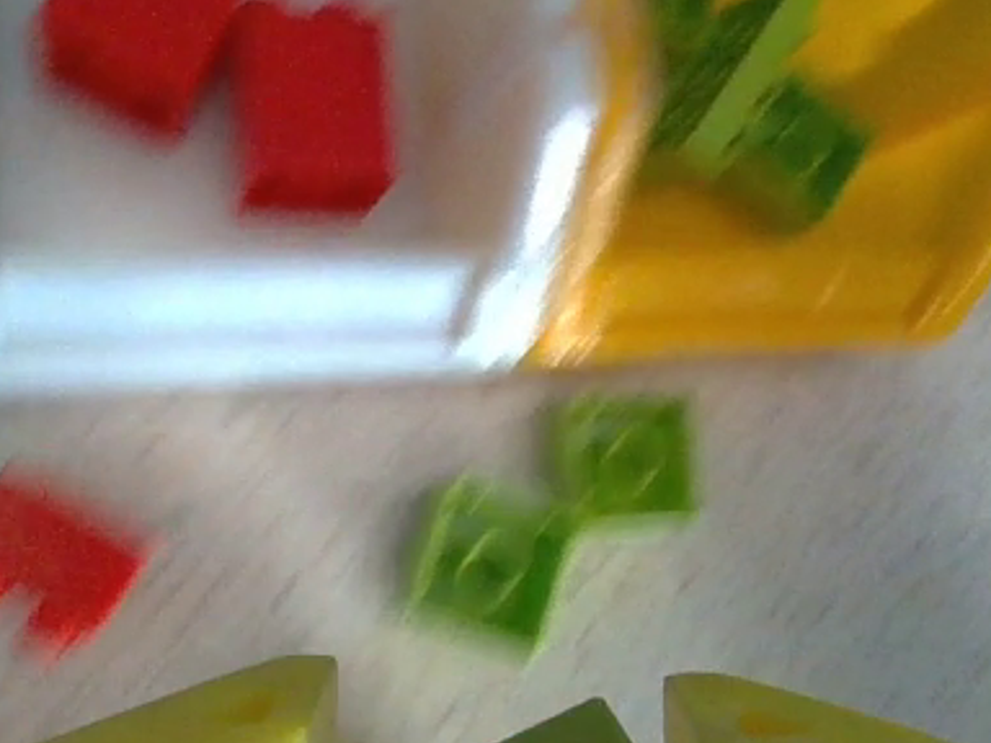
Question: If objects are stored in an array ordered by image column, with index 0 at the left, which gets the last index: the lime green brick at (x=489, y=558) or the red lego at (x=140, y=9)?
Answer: the lime green brick

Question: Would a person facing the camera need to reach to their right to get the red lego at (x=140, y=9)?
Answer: yes

